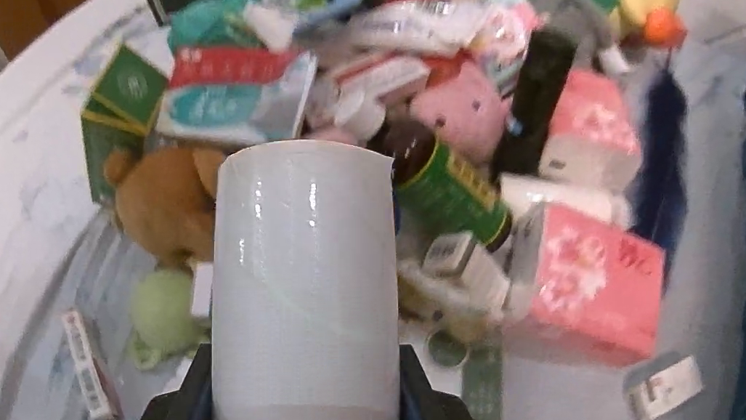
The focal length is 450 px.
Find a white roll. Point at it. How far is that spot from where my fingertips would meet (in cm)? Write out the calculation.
Where the fingertips would meet: at (310, 362), depth ≈ 12.9 cm
White roll: at (305, 325), depth ≈ 9.0 cm
Ahead = object depth − fingertip depth = 9.0 − 12.9 = -3.9 cm
Right of the fingertips ≈ -0.1 cm
Down from the fingertips ≈ -1.9 cm
Straight-line distance = √(ahead² + right² + down²) = √((-3.9)² + (-0.1)² + (-1.9)²) = 4.3 cm
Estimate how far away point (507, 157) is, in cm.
34.6
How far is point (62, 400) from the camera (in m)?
0.340
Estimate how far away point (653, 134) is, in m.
0.360
